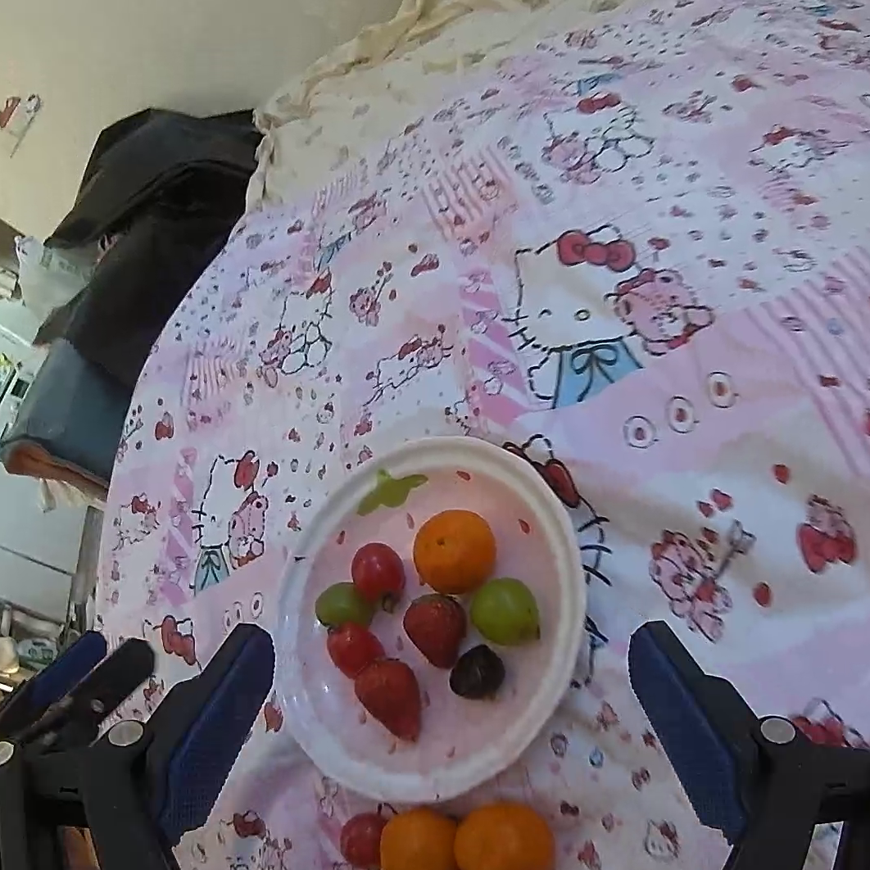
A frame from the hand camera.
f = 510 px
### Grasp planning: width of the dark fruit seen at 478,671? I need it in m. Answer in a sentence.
The dark fruit seen at 478,671 has a width of 0.024 meters.

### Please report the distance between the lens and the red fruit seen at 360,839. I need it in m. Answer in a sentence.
The red fruit seen at 360,839 has a depth from the camera of 0.209 meters.

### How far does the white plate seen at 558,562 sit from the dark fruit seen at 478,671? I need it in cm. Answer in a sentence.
From the dark fruit seen at 478,671 to the white plate seen at 558,562 it is 6.3 centimeters.

